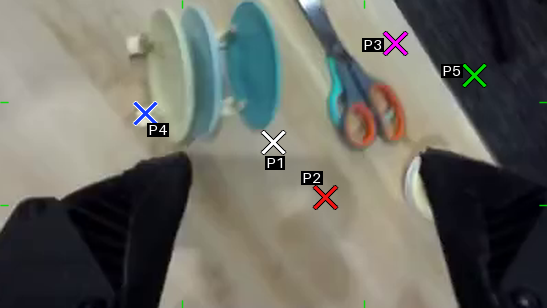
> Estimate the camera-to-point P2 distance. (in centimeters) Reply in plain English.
Roughly 54.8 cm.
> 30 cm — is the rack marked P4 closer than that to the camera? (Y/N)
N
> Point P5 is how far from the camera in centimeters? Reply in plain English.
The camera is 160.5 cm from point P5.
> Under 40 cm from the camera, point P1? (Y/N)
N
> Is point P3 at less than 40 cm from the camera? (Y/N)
N
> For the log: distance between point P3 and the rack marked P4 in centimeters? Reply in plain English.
The distance is about 28.5 cm.
